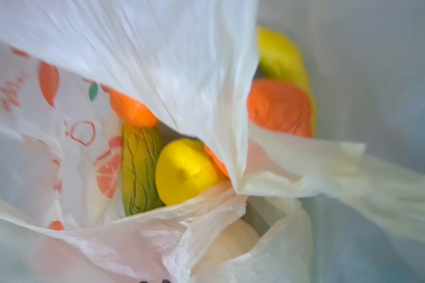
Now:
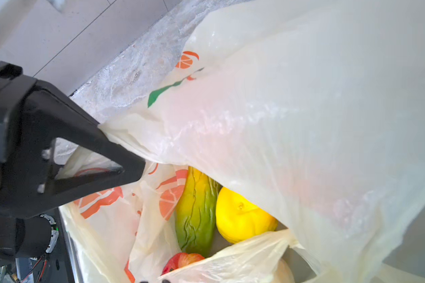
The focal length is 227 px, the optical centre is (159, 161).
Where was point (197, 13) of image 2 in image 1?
out of view
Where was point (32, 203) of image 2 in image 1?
moved
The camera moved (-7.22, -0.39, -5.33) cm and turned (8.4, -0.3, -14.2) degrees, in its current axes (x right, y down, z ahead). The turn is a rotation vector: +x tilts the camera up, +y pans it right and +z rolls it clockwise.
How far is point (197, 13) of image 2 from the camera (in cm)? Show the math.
In image 1: out of view, so can't triangulate
Depth ≈ 43.8 cm
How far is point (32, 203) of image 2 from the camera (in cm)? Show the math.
In image 1: it moved, so can't triangulate
Depth ≈ 13.7 cm
